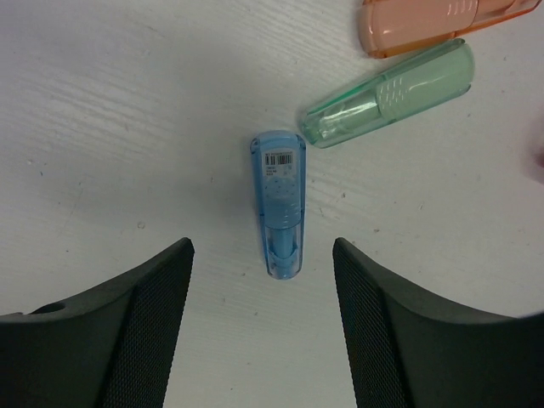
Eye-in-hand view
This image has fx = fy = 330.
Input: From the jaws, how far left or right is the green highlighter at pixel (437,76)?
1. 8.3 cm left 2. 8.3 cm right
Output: 2. 8.3 cm right
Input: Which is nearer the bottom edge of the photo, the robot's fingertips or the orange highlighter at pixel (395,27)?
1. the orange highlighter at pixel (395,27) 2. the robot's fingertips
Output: 2. the robot's fingertips
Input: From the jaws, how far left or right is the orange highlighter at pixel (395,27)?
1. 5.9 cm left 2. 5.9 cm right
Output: 2. 5.9 cm right
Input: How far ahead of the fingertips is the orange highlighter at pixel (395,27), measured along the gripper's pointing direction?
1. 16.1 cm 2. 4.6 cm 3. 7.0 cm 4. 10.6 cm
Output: 3. 7.0 cm
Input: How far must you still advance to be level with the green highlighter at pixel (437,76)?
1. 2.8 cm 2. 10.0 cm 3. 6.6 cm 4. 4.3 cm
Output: 3. 6.6 cm
